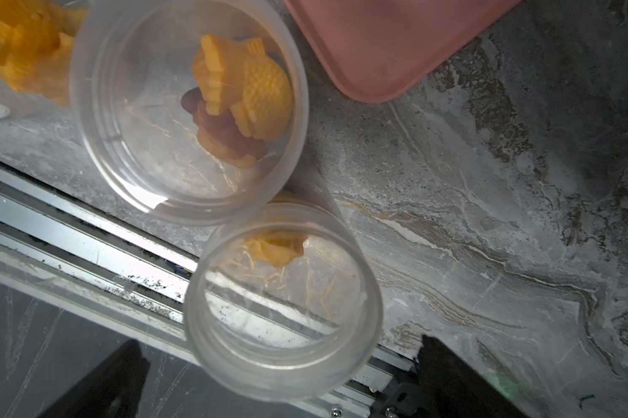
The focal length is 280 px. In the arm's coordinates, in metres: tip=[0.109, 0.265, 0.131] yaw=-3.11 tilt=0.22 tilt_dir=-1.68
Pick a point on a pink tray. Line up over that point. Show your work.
Pink tray: pixel (387, 9)
Going straight down, the gripper lands at: (281, 223)
Error right in the image ~ 0.066 m
Error up in the image ~ 0.134 m
Image right, in the arm's axes = (cos(yaw), sin(yaw)) = (cos(-3.11), sin(-3.11)) = (-1.000, -0.032)
Image up, in the arm's axes = (-sin(yaw), cos(yaw)) = (0.032, -1.000)
Move = error right * image right + error up * image up = 0.066 * (-1.000, -0.032) + 0.134 * (0.032, -1.000) = (-0.062, -0.136) m
New position = tip + move = (0.109, 0.265) + (-0.062, -0.136) = (0.047, 0.129) m
Distance to move = sqrt((-0.062)**2 + (-0.136)**2) = 0.149 m
Lined up before moving (within 0.02 m)? 0.149 >= 0.02, so no
